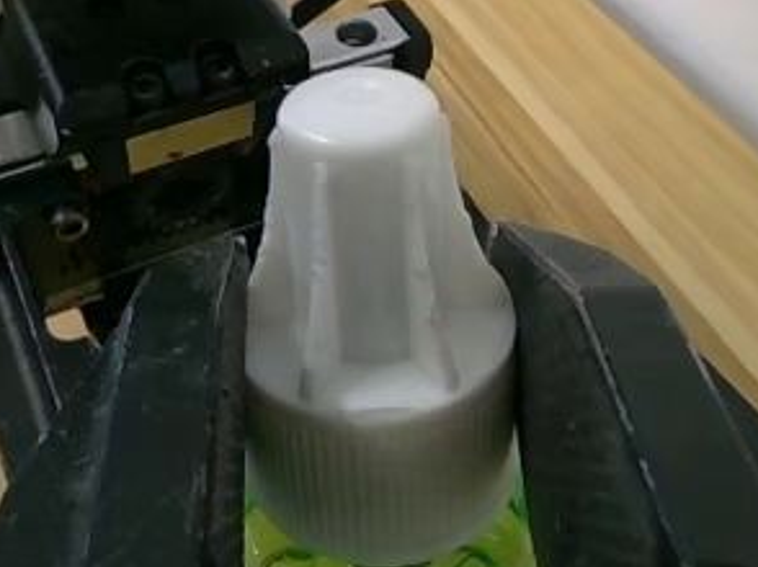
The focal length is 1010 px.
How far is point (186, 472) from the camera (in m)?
0.064
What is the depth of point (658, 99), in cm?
36.5
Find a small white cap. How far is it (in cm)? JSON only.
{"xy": [380, 328], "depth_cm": 8.5}
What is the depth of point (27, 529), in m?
0.063
